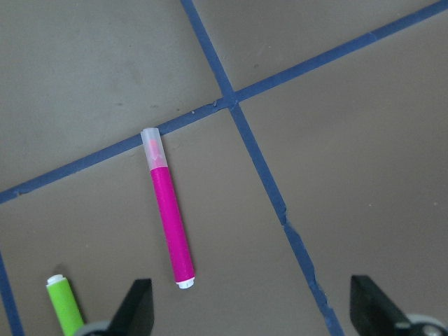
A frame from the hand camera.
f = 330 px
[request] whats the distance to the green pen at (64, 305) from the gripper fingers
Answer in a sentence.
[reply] The Euclidean distance from the gripper fingertips to the green pen at (64, 305) is 17.9 cm.
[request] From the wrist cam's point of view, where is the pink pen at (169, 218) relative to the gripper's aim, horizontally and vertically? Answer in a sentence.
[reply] The in-plane displacement between the gripper axis and the pink pen at (169, 218) amounts to 5.8 cm left and 0.6 cm up.
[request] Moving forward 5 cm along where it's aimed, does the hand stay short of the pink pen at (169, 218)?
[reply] yes
